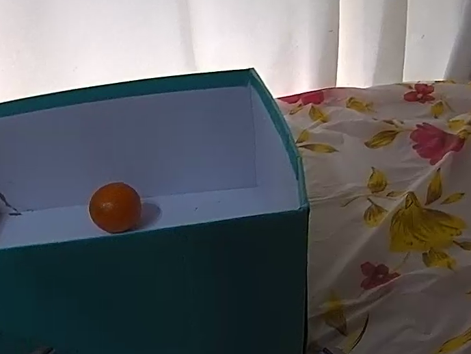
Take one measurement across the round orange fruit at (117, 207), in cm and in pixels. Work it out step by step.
Real size ≈ 4.4 cm
Edge pixels: (88, 207), (143, 207)
Size in the image = 143 − 88 = 55 px
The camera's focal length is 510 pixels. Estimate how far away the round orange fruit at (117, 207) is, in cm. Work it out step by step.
Distance from the camera = focal length × real size / size in the image = 510 × 4.4 / 55 = 40.8 cm
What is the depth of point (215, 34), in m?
0.538
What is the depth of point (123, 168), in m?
0.437
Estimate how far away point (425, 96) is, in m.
0.565
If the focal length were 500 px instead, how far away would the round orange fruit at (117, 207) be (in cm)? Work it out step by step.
Distance from the camera = focal length × real size / size in the image = 500 × 4.4 / 55 = 40.0 cm
